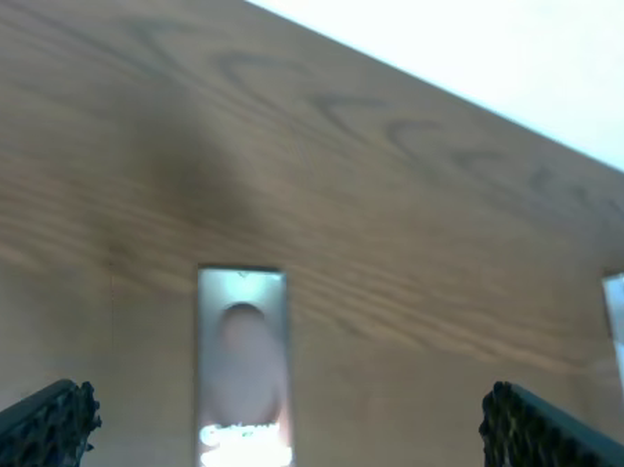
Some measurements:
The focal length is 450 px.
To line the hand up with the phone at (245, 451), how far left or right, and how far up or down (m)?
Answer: 0.033 left; 0.215 down
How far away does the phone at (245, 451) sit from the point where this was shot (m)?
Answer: 0.340
